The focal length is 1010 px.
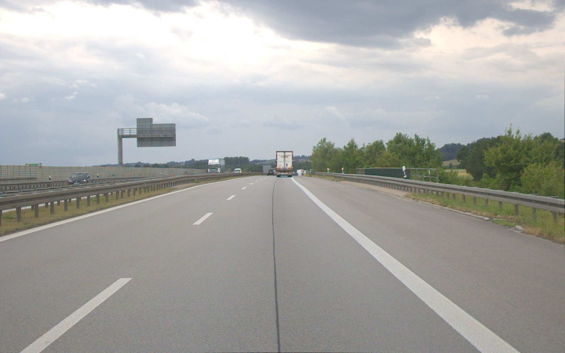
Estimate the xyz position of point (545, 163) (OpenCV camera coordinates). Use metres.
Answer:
(11.26, -0.41, 42.82)

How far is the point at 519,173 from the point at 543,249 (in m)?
26.1

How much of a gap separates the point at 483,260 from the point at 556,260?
115 cm

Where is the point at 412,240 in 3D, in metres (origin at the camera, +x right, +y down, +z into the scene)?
(2.62, 1.33, 20.04)

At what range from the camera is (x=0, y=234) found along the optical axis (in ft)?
69.5

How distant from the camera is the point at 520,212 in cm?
2730

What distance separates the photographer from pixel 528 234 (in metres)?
21.5

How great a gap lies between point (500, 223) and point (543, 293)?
13.5 m

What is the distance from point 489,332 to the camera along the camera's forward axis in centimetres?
916

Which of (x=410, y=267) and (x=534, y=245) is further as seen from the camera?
(x=534, y=245)

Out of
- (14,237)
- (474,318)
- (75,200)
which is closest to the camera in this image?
(474,318)

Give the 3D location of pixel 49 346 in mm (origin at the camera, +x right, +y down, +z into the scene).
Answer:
(-1930, 1444, 8417)

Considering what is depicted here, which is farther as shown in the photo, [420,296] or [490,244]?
[490,244]

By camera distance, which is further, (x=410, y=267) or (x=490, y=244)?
(x=490, y=244)

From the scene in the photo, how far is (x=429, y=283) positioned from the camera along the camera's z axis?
12.9m

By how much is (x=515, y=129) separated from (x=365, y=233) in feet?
80.8

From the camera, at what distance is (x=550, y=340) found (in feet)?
28.7

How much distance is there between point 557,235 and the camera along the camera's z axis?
67.3 feet

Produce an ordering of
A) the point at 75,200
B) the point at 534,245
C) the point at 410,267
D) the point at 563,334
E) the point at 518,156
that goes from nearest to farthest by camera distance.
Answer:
1. the point at 563,334
2. the point at 410,267
3. the point at 534,245
4. the point at 75,200
5. the point at 518,156

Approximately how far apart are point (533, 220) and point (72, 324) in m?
18.7

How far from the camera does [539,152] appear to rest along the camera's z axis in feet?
142

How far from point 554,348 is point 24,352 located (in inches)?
171

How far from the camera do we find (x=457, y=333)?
909 cm
